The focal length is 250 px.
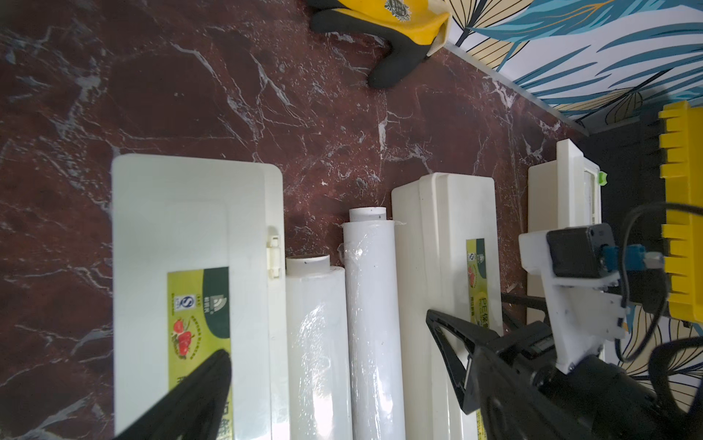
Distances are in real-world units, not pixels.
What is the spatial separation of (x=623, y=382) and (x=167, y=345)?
0.282 m

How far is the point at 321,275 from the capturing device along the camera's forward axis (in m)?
0.205

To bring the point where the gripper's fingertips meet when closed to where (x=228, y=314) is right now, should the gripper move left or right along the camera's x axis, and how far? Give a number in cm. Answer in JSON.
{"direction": "left", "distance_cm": 7.2}

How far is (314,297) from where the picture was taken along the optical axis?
198 mm

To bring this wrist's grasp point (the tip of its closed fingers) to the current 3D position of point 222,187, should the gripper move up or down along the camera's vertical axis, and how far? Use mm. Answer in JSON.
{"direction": "up", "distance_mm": 69}

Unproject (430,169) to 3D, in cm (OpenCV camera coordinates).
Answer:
(11.5, -6.7, 35.2)

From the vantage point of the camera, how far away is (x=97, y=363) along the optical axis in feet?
0.598

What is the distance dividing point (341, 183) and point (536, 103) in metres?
0.538

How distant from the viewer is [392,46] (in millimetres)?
314

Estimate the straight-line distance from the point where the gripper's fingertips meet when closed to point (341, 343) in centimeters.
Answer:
13.2

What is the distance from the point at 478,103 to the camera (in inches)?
16.26

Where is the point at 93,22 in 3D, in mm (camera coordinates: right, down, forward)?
(-202, -145, 193)

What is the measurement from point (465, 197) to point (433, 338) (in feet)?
0.435

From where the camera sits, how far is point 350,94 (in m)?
0.298

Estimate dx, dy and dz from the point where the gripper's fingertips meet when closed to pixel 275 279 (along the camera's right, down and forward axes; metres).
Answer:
(-0.051, -0.013, 0.071)

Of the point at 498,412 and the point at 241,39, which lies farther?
the point at 241,39

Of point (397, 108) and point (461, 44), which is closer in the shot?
point (397, 108)

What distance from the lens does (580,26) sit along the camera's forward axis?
1.251 ft

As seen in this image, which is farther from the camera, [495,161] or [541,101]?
[541,101]

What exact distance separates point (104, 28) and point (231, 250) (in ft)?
0.685

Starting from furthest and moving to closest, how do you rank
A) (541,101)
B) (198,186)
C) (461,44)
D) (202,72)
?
(541,101), (461,44), (202,72), (198,186)

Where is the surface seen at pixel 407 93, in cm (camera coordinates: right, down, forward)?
(7.9, -16.3, 34.0)

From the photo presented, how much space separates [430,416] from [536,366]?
134mm

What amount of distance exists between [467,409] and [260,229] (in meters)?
0.209

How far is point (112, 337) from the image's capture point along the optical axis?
186 mm

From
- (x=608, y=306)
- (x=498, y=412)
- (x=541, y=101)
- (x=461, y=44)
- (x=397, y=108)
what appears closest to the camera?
(x=498, y=412)

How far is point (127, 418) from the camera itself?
0.404 feet
